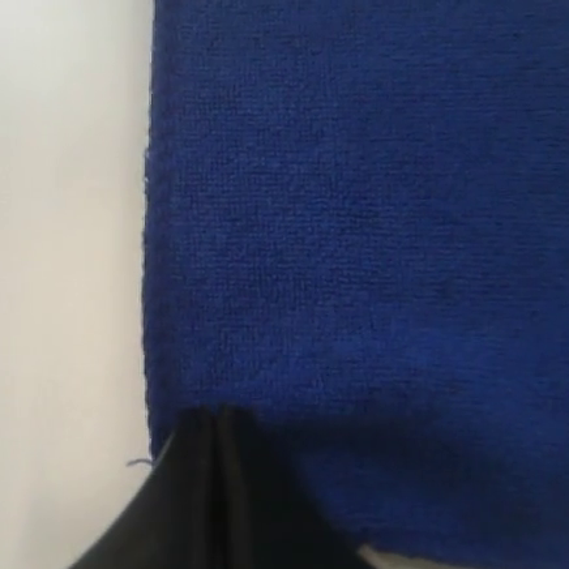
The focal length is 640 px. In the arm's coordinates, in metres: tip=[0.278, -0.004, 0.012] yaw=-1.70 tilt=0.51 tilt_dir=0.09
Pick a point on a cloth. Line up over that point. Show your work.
Cloth: pixel (379, 261)
Where the gripper would land: (218, 452)
Offset right in the picture ≈ 0.032 m
Offset up in the picture ≈ 0.036 m
Picture right, in the arm's axes = (cos(yaw), sin(yaw)) = (cos(-1.70), sin(-1.70)) = (-0.129, -0.992)
Picture up, in the arm's axes = (-sin(yaw), cos(yaw)) = (0.992, -0.129)
Move = offset right * picture right + offset up * picture up = 0.032 * (-0.129, -0.992) + 0.036 * (0.992, -0.129) = (0.032, -0.036) m
New position = tip + move = (0.278, -0.004) + (0.032, -0.036) = (0.310, -0.040) m
Length of the move = sqrt(0.032^2 + (-0.036)^2) = 0.048 m
Lined up before the move (within 0.02 m)? 0.048 >= 0.02, so no
